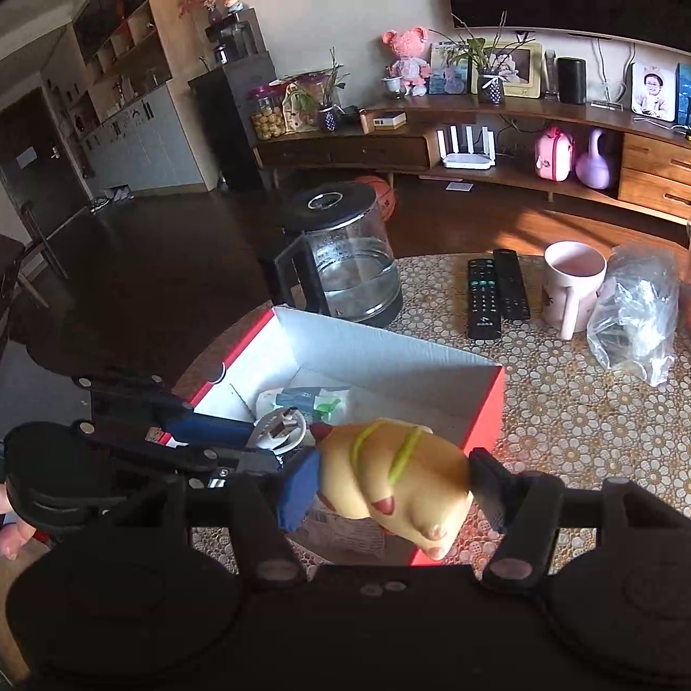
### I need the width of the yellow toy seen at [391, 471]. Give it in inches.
That'd be about 1.5 in.

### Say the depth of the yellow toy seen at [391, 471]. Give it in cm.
That's 13.4 cm.

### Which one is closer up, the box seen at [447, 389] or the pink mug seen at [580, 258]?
The box, by the look of it.

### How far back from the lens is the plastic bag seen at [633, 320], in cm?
That's 39.6 cm.

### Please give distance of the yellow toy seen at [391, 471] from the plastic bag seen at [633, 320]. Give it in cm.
Somewhere around 38.8 cm.

